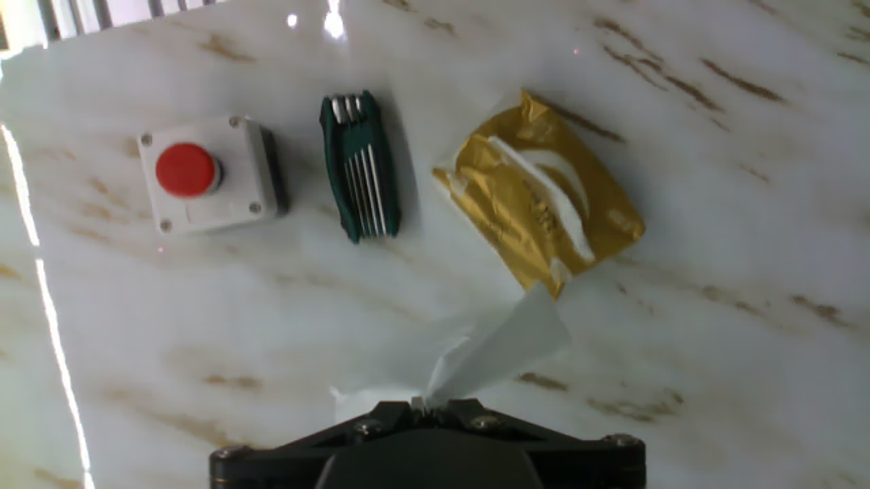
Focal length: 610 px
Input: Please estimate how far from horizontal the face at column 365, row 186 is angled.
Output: 2°.
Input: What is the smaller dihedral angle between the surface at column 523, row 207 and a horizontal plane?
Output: 50°.
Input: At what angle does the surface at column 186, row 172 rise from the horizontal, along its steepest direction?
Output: 1°.
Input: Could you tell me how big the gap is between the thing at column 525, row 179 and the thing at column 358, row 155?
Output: 0.029 m.
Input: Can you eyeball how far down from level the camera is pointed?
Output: 88°.
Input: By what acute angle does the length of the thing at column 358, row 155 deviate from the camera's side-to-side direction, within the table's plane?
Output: 78°.
